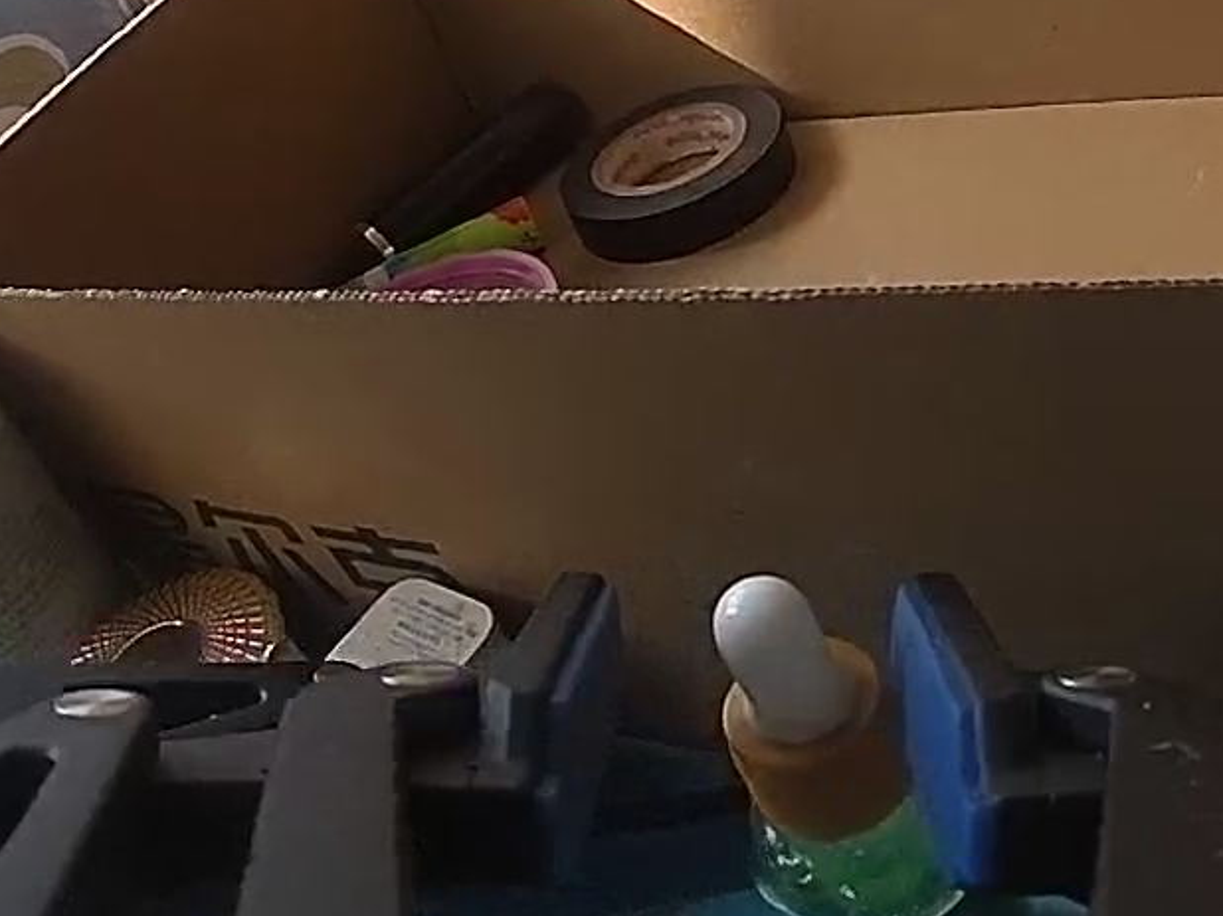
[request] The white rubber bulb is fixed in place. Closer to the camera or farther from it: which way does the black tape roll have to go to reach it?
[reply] closer
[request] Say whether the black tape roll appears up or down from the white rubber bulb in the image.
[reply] up
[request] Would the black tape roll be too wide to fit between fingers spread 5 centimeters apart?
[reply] yes
